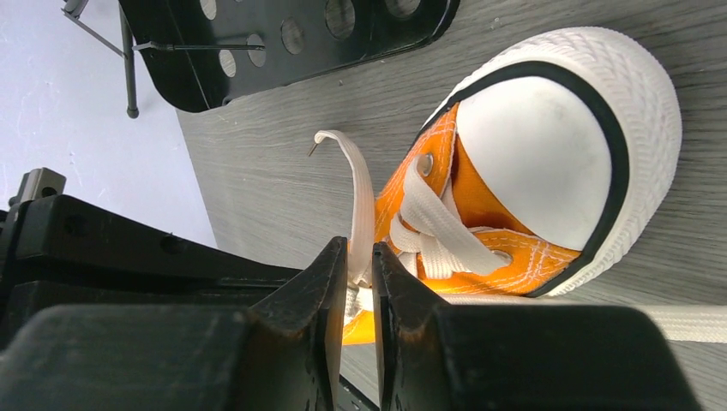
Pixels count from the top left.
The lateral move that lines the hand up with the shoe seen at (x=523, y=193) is 53 mm right.
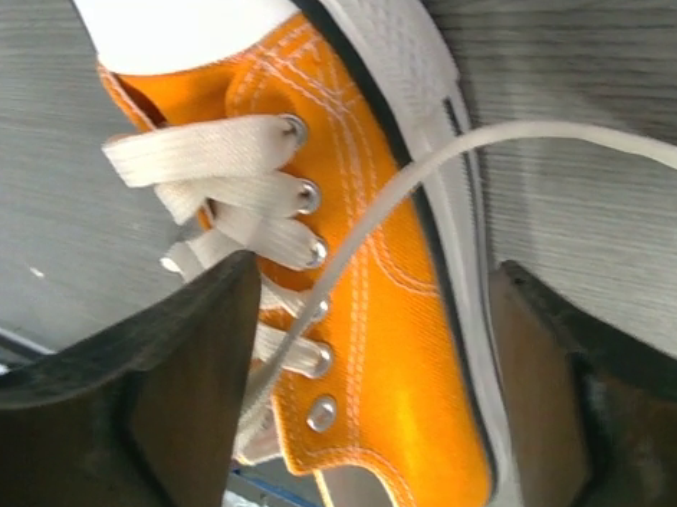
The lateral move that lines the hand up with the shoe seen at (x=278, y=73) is 20 mm left.
